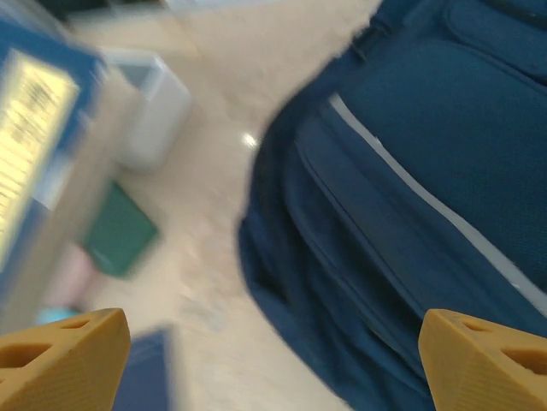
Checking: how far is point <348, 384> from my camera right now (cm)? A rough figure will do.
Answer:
20 cm.
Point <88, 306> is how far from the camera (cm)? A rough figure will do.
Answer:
37 cm.
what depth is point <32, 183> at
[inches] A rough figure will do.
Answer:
6 in.
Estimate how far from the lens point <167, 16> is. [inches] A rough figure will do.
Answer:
21 in.
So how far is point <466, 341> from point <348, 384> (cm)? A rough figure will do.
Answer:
15 cm.
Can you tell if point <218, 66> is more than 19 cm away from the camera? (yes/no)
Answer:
Yes.
